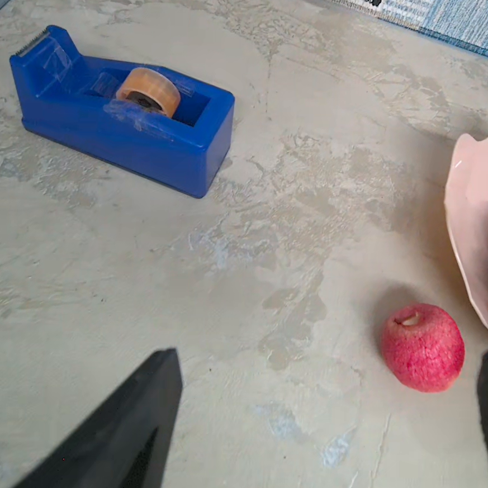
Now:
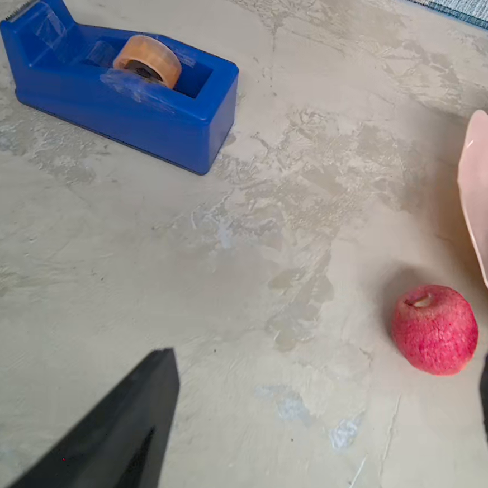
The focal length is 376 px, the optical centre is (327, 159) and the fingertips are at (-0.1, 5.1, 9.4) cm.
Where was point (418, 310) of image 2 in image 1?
[406, 328]
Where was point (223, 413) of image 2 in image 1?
[217, 431]
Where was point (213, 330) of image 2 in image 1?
[208, 349]
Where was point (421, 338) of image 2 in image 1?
[409, 355]
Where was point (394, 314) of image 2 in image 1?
[384, 332]
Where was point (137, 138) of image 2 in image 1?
[138, 164]
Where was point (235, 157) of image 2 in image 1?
[231, 181]
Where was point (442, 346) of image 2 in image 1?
[429, 364]
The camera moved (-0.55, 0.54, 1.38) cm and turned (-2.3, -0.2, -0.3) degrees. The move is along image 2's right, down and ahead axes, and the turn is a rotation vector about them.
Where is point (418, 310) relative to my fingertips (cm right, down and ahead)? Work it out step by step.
In image 1: (406, 328)
Lens distortion: small
With the camera's turn undone = (406, 328) rotated by (2.3, 0.2, 0.3) degrees = (405, 311)
Disparity in x = 405 - 418 = -13 px
Pixels from centre = 405 - 327 = 78 px
Depth = (focal length · move right - pixels from centre · move ahead) / disparity = (376 · (-0.55) - 78 · 1.38) / (-13) = (-206.8 - 107.64) / (-13) = -314.44 / (-13) = 24.2 cm
Right of the camera ≈ 5.9 cm
Down from the camera ≈ 9.1 cm
From the fingertips = (right, down, depth) - fingertips = (5.9, 9.1, 24.2) - (-0.1, 5.1, 9.4) = (6.0, 4.0, 14.8) cm
Between the fingers? no
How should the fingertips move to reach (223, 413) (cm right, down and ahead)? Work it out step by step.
In image 1: (217, 431)
Lens distortion: small
With the camera's turn undone = (217, 431) rotated by (2.3, 0.2, 0.3) degrees = (220, 408)
Disparity in y = 408 - 413 = -5 px, too small to triangulate
Estimated depth ≈ 22.3 cm
Right of the camera ≈ -6.1 cm
Down from the camera ≈ 14.1 cm
From the fingertips = (right, down, depth) - fingertips = (-6.1, 14.1, 22.3) - (-0.1, 5.1, 9.4) = (-6.0, 9.0, 12.9) cm
Between the fingers? no
